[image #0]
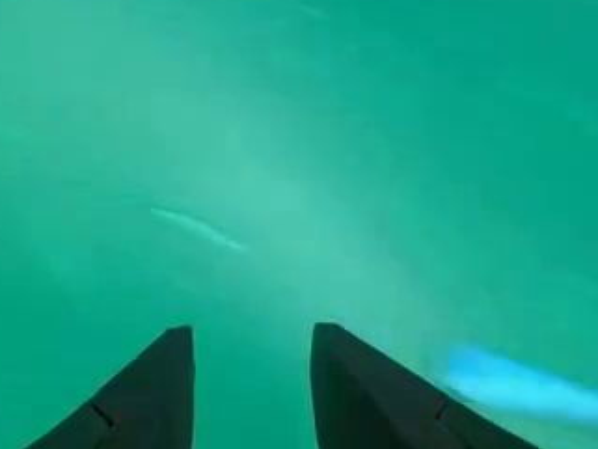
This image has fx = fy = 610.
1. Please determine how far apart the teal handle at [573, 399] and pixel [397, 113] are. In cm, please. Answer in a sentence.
As the crow flies, the teal handle at [573, 399] to pixel [397, 113] is 12.5 cm.
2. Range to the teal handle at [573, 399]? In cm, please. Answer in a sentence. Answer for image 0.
The teal handle at [573, 399] lies at roughly 23.4 cm from the camera.
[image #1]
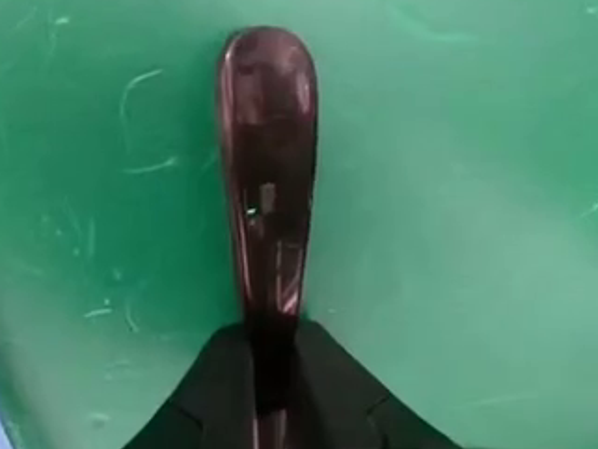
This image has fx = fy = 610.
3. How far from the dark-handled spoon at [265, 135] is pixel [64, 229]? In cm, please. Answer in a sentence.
The distance of pixel [64, 229] from the dark-handled spoon at [265, 135] is about 3.7 cm.
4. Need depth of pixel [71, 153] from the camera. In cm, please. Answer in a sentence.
Pixel [71, 153] has a depth from the camera of 9.2 cm.
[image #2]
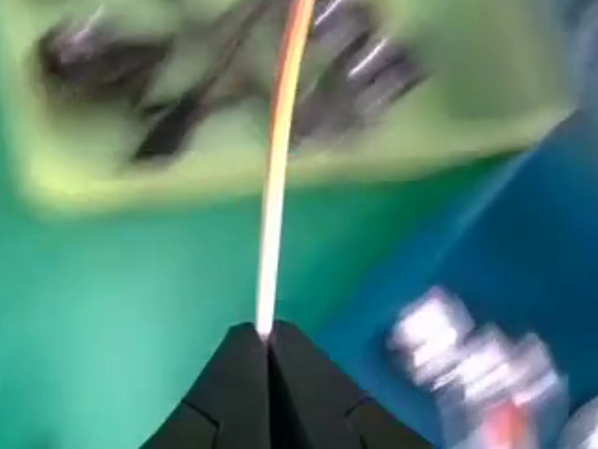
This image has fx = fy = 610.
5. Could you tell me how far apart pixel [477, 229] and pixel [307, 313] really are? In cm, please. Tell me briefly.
Straight-line distance, pixel [477, 229] to pixel [307, 313]: 11.9 cm.
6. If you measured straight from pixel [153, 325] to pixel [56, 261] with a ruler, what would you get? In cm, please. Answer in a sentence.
The distance of pixel [153, 325] from pixel [56, 261] is about 4.8 cm.
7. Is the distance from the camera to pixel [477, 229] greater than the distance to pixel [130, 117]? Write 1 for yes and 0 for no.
1
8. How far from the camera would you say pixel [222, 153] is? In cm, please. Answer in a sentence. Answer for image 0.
Relative to the camera, pixel [222, 153] sits at a depth of 24.6 cm.
